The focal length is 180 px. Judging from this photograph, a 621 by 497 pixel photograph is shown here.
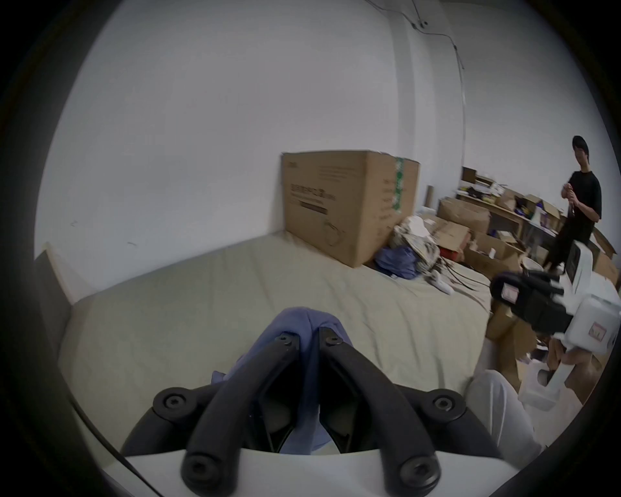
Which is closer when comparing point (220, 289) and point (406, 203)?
point (220, 289)

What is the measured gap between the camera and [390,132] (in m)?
1.579

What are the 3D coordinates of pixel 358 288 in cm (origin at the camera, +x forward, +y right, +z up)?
(66.3, 18.0, -14.9)

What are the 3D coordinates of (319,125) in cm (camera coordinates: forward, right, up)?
(106.7, 5.8, 84.8)

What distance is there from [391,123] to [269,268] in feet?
6.283

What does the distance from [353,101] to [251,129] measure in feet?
2.957

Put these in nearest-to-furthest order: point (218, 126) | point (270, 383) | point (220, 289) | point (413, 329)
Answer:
point (270, 383)
point (413, 329)
point (220, 289)
point (218, 126)

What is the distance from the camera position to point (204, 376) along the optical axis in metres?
0.333

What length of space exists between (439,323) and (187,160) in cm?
125.8

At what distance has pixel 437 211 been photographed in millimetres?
1363

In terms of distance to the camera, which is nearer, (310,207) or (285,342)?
(285,342)

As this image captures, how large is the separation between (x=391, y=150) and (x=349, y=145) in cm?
73.5

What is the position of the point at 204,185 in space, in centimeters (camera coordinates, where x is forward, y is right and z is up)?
(80.6, -54.7, 32.8)

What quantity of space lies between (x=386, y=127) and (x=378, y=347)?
1958mm

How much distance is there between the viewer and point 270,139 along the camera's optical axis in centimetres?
92.5

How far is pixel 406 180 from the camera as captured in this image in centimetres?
81.0

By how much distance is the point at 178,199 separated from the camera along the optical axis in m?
0.742

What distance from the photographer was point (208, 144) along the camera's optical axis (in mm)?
728

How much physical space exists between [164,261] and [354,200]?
1.000m

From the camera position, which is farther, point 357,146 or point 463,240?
point 357,146

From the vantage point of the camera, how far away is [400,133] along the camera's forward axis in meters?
1.642

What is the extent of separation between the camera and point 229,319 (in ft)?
1.685

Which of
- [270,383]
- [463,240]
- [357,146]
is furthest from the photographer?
[357,146]
